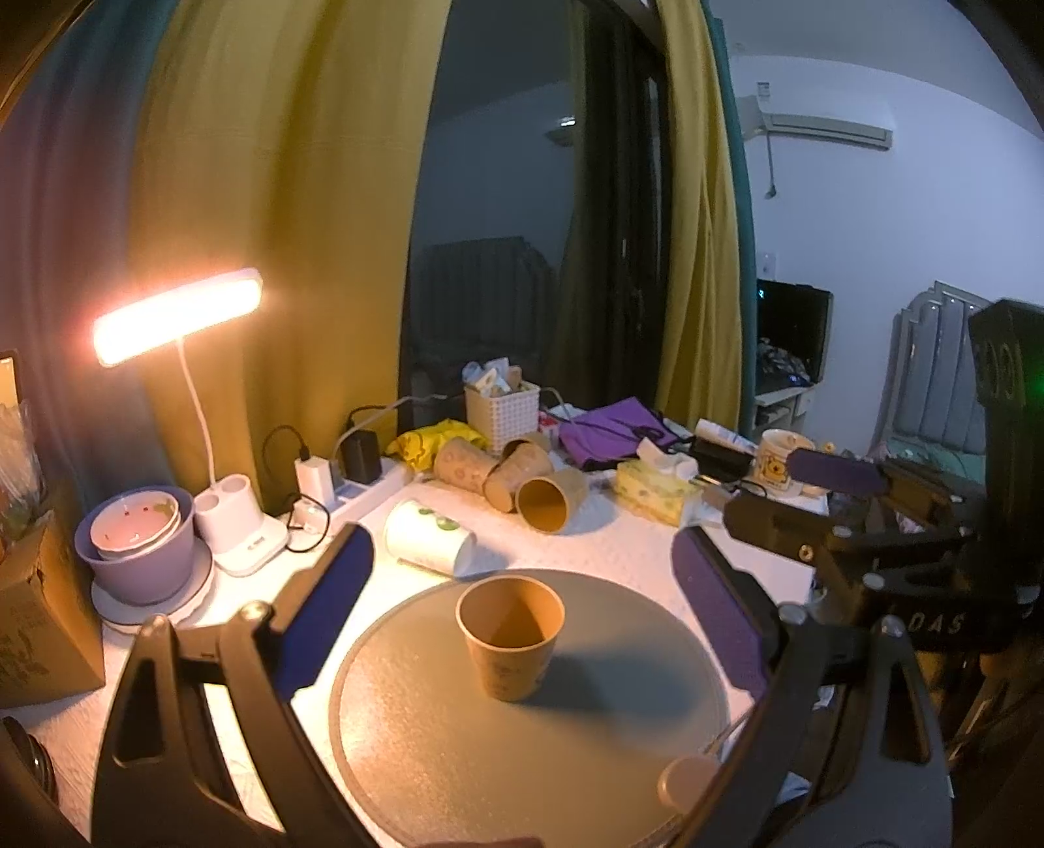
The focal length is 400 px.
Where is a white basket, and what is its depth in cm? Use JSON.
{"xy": [502, 419], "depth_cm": 62.0}
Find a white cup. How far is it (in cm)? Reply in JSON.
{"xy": [422, 537], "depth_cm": 37.5}
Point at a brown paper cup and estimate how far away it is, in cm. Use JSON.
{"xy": [509, 616], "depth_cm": 28.2}
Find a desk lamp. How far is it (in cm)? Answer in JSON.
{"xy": [245, 537], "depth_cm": 37.5}
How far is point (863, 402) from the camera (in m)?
1.456
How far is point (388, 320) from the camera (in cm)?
50.2
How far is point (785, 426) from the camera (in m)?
1.374
